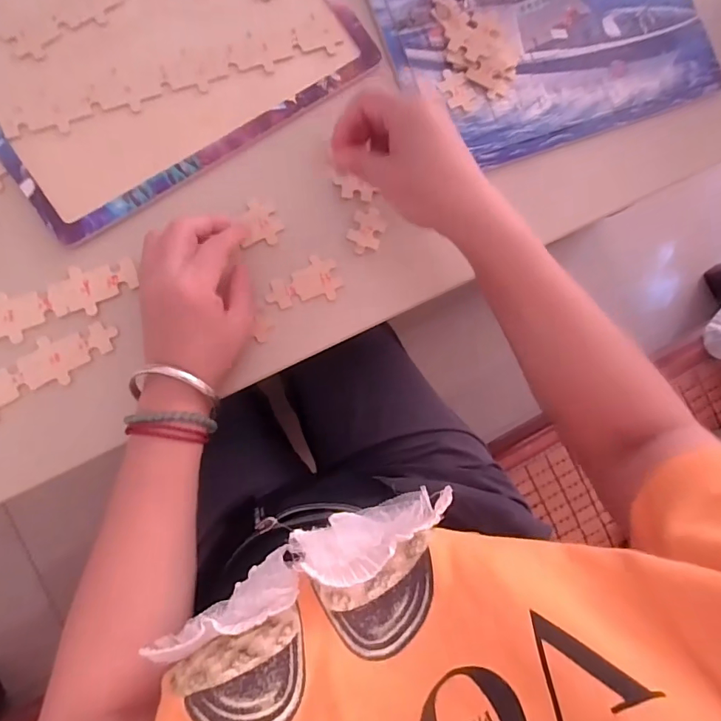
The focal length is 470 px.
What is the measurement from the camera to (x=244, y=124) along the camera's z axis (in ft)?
1.222

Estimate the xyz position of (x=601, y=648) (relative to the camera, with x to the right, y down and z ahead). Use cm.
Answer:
(8.8, 10.5, 17.1)

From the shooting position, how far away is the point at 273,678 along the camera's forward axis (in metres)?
0.209

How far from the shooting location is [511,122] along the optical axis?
1.316ft

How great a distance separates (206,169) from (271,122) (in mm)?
65

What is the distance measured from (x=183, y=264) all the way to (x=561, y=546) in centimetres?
27.8

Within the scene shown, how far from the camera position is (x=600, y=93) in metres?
0.414

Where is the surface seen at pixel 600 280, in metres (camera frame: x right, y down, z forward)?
(0.514, -0.171, 1.003)

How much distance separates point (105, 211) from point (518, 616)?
37.5 cm

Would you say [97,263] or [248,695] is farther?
[97,263]

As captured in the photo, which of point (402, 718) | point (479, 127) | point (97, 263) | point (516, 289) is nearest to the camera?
point (402, 718)

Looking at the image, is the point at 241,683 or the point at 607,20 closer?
the point at 241,683

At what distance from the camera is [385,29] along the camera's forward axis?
15.47 inches

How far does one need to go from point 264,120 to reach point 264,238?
9.4cm

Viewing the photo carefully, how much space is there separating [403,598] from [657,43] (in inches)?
20.10

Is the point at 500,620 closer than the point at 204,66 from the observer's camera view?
Yes

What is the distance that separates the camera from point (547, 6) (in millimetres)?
414

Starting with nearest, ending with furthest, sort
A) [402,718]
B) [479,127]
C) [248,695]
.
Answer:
1. [402,718]
2. [248,695]
3. [479,127]

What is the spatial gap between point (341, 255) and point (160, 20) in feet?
0.763

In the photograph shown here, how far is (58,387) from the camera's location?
344mm

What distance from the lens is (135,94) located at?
0.362 m

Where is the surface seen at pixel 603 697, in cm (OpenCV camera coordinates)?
(8.0, 11.1, 15.4)

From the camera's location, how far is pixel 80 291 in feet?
1.145
